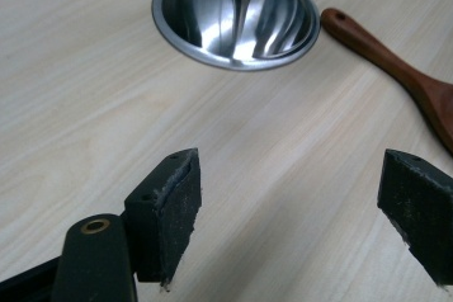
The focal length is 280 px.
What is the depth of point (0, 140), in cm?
16.2
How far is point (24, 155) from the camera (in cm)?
16.0
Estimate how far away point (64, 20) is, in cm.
21.3
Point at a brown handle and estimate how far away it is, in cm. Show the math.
Location: (340, 26)
Endpoints: (367, 59), (380, 42)
Apparent size = sqrt((380 - 367)**2 + (59 - 42)**2) = 21 px
Real size ~ 1.8 cm
Distance = focal length * real size / apparent size = 280 * 1.8 / 21 = 24.0 cm
